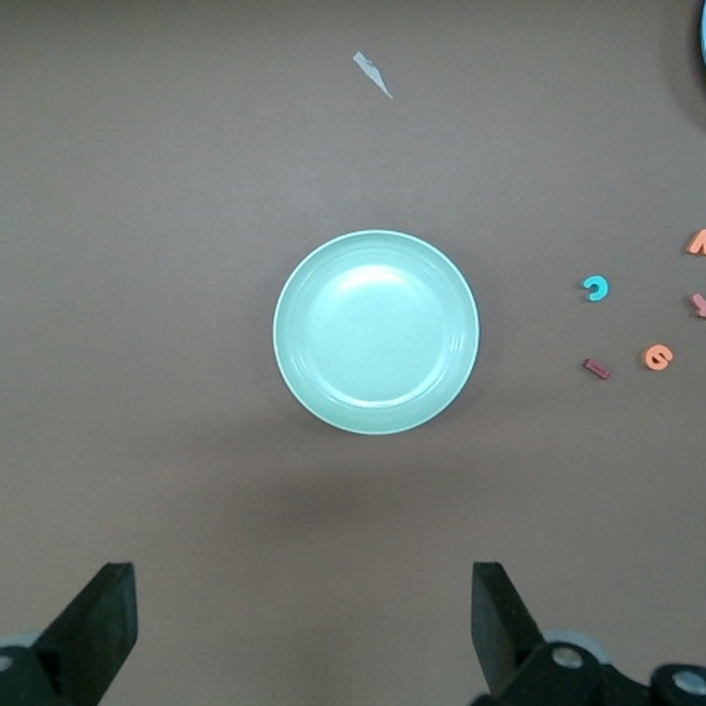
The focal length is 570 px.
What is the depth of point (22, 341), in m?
0.57
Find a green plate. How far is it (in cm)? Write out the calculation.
Location: (377, 331)
Endpoints: (274, 332), (478, 332)
Size in pixels = 478 - 274 = 204 px
True size ≈ 19.7 cm
Depth = focal length · true size / size in pixels = 570 · 19.7 / 204 = 55.0 cm
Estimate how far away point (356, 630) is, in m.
0.61
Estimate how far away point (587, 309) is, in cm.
57.0
